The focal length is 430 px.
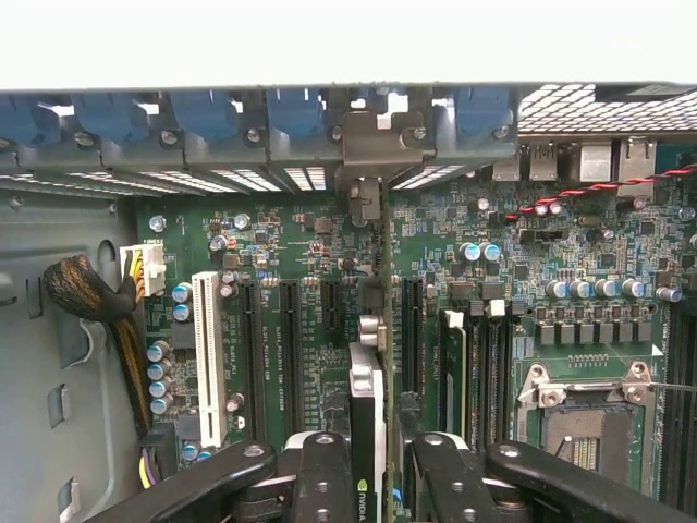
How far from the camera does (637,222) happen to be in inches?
8.71

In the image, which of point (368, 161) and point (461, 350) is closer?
point (368, 161)

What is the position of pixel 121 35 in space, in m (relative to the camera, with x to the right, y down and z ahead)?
(-0.033, -0.034, 0.063)

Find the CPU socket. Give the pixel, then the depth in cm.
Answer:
[582, 408], 22.7 cm

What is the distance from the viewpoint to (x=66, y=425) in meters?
0.165

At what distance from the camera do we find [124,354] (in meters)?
0.204

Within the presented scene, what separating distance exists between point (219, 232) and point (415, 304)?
0.343ft

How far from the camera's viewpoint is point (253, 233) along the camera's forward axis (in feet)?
0.705

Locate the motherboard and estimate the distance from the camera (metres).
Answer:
(305, 240), 0.216 metres

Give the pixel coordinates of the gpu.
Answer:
[368, 380]

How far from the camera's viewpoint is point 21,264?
0.469ft

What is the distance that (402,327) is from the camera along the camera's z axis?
219 millimetres

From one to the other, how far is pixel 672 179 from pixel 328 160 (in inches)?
8.16

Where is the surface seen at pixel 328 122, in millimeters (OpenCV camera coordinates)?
(-5, -35, 104)

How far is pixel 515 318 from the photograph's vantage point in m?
0.208

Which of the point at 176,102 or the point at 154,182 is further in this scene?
the point at 154,182

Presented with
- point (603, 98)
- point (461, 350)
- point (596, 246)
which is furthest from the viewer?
point (596, 246)

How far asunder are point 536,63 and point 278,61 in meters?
0.039

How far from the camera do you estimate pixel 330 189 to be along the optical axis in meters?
0.200
